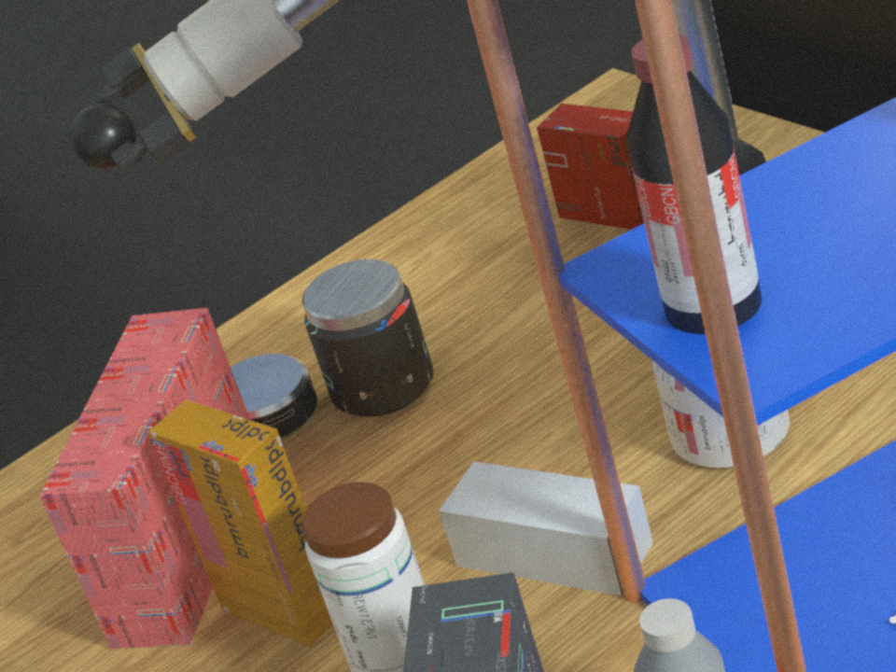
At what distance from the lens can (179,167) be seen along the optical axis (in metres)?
3.402

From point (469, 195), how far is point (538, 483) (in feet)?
1.661

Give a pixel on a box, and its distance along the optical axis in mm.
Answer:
(130,485), 1352 mm

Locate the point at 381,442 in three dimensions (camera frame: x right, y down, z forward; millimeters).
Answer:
(-52, 84, 1563)

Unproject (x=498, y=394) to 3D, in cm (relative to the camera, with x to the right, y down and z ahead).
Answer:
(4.0, 4.6, 157.7)

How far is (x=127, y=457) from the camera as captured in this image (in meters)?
1.369

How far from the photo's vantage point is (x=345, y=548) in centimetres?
123.9

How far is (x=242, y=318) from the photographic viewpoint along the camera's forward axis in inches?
69.37

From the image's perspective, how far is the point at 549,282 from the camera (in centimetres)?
120.0

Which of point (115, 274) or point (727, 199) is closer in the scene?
point (727, 199)

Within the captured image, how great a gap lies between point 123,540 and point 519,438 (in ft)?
1.059

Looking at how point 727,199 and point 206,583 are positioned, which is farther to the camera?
point 206,583

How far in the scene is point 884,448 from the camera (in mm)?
1399

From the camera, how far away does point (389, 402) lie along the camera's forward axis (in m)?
1.579

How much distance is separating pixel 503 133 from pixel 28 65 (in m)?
2.922

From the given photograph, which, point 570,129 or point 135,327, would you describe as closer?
point 135,327

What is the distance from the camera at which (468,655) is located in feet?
3.676

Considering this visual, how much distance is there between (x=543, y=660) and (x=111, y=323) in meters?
1.825
